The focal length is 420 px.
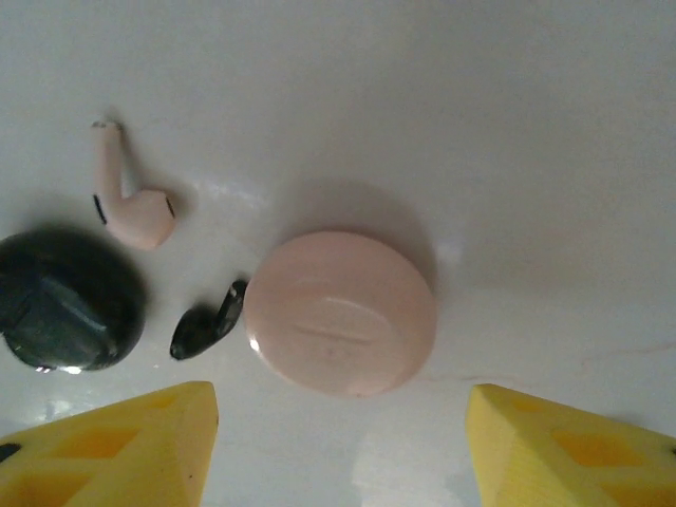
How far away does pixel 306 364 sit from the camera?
0.107 meters

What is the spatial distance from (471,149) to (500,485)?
6.6 cm

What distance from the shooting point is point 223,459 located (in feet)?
0.614

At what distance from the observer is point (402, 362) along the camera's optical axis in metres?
0.102

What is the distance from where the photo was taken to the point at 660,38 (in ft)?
0.233

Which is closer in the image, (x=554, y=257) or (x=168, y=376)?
(x=554, y=257)

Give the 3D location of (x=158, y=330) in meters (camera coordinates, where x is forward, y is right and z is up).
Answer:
(0.142, -0.061, -0.026)

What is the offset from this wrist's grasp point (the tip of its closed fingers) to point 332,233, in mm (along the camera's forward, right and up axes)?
(8, -2, 38)

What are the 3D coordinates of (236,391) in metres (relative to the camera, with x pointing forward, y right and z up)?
(0.154, -0.037, -0.051)

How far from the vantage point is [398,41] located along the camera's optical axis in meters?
0.079

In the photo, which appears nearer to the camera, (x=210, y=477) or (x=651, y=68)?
(x=651, y=68)

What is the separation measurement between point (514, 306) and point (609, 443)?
0.044 m

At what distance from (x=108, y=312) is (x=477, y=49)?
0.115 m

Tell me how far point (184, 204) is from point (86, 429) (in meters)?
0.059

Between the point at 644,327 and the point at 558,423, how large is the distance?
0.053 metres

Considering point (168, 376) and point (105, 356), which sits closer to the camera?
point (105, 356)

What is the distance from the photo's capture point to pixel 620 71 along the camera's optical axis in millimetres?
75

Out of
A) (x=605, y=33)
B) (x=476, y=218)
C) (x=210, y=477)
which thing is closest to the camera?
(x=605, y=33)

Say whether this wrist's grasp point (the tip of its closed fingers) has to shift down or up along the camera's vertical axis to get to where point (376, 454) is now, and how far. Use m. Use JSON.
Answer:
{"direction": "down", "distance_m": 0.044}

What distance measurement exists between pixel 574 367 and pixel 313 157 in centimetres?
9.2

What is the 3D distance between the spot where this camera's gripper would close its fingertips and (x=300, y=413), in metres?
0.067

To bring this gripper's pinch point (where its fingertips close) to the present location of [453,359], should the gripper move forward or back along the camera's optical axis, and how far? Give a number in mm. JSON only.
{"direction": "forward", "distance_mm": 29}

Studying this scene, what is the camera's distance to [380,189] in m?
0.097

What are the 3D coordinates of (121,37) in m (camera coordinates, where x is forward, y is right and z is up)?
(0.088, -0.046, 0.046)

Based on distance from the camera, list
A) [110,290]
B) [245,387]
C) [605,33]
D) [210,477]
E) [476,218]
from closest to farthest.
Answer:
1. [605,33]
2. [476,218]
3. [110,290]
4. [245,387]
5. [210,477]

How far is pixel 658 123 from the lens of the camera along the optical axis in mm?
78

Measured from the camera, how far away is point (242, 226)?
11.1 cm
